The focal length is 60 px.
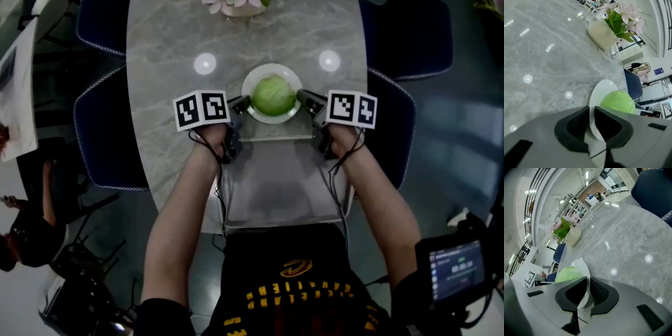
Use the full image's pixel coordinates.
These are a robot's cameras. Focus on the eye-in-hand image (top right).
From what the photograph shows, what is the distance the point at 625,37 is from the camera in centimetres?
17.6

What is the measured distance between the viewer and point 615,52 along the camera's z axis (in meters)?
0.397

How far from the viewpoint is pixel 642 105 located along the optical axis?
7.638 ft

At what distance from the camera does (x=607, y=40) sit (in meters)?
0.182

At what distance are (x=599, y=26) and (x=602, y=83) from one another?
7.40 inches

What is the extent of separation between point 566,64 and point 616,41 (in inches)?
8.81

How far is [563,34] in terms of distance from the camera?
0.110m

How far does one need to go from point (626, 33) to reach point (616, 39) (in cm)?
5.1

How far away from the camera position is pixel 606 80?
0.485 ft

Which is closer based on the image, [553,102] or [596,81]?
[553,102]

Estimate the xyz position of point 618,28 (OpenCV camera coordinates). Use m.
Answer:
(0.102, -0.186, 0.139)

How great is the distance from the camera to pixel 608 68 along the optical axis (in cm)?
22.4

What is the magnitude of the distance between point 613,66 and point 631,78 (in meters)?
0.521

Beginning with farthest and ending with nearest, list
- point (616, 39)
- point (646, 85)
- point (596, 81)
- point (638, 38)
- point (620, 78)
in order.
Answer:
1. point (638, 38)
2. point (646, 85)
3. point (620, 78)
4. point (616, 39)
5. point (596, 81)

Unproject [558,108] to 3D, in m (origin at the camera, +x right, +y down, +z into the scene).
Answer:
(-0.042, 0.035, 0.079)

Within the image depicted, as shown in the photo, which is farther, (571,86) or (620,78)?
(620,78)

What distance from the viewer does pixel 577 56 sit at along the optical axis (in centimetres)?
12.5
